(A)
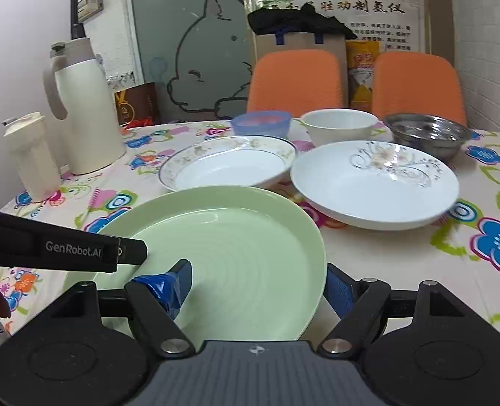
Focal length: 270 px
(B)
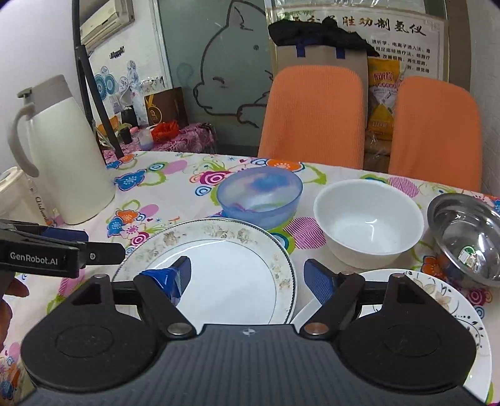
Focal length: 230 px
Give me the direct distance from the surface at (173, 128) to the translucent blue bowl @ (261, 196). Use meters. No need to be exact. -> 1.24
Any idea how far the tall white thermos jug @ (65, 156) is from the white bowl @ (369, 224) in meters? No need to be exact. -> 0.43
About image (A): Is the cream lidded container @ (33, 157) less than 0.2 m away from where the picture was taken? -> No
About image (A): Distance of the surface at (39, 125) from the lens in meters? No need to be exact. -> 0.34
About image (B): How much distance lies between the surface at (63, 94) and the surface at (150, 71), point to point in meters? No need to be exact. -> 1.60
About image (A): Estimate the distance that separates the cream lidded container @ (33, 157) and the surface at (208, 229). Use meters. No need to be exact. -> 0.38
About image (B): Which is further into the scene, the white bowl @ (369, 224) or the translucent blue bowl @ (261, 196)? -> translucent blue bowl
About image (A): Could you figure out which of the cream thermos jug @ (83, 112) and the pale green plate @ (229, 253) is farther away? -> cream thermos jug
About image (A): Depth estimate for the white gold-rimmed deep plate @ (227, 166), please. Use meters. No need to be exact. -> 0.38
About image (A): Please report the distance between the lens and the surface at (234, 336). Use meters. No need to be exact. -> 0.12
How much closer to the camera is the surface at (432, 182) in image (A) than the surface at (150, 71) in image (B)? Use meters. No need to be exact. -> 1.24
